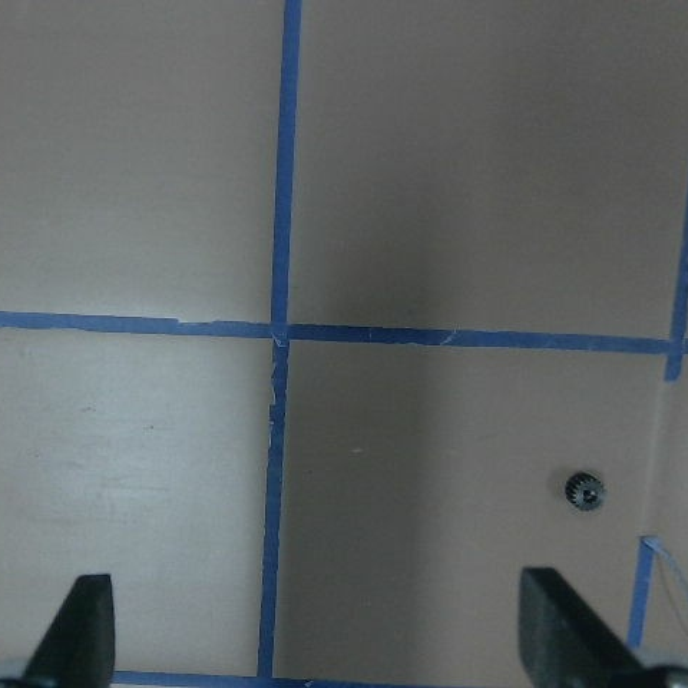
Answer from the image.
Suppose you drive the end effector forward by 10 centimeters. Would you still come up short of the small black toothed bearing gear @ (586, 493)? (Y/N)
Y
In this wrist-cam shot, is the small black toothed bearing gear @ (586, 493) right of the fingers? (Y/N)
Y
